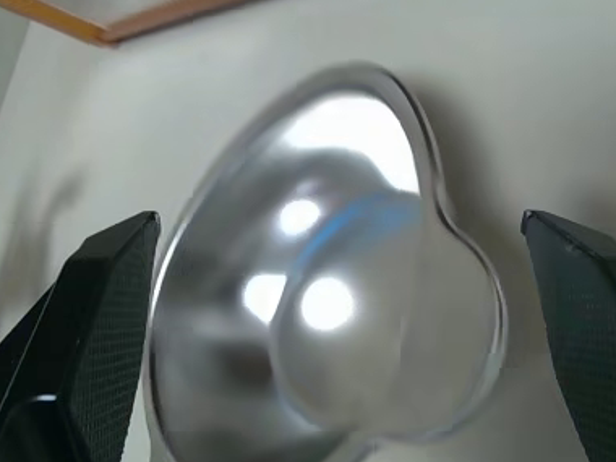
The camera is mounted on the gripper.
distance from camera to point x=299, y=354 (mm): 205
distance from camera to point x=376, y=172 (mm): 190
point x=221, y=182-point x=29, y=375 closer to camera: point x=29, y=375
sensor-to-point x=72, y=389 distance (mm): 68
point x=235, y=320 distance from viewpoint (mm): 218
